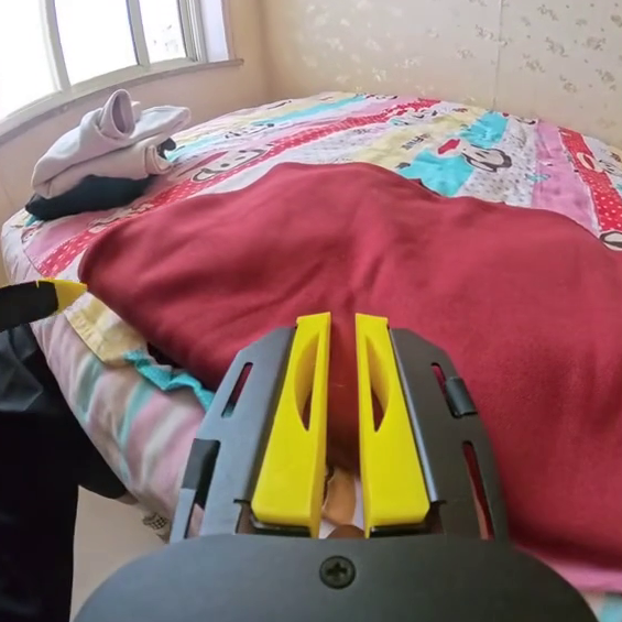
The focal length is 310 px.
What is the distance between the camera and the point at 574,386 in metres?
0.12

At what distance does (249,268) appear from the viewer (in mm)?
229

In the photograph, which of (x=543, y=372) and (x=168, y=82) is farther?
(x=168, y=82)

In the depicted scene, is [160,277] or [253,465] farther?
[160,277]

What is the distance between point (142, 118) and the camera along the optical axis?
1.994 feet

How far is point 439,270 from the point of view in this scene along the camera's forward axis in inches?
8.20

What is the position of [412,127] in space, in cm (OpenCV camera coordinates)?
(27.5, -52.6, 76.6)

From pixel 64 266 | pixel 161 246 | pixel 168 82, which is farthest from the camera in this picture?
pixel 168 82

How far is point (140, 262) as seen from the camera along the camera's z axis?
0.23 metres

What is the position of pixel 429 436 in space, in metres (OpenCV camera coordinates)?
(0.030, 0.032, 0.070)

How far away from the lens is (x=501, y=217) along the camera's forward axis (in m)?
0.28

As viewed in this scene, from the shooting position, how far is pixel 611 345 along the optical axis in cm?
12.4

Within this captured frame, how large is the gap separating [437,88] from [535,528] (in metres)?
1.82

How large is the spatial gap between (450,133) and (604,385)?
83.0 cm

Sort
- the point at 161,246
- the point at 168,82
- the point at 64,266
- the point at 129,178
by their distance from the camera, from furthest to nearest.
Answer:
1. the point at 168,82
2. the point at 129,178
3. the point at 64,266
4. the point at 161,246

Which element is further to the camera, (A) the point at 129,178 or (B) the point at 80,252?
(A) the point at 129,178

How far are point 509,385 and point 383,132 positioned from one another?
0.74m

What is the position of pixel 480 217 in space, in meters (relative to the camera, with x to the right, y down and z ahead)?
(0.172, -0.100, 0.282)

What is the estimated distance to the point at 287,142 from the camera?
2.166ft

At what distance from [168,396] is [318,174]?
0.939ft

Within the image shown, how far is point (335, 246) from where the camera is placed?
24.8cm

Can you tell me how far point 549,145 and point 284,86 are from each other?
1646 mm

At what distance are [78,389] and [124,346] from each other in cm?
7.7
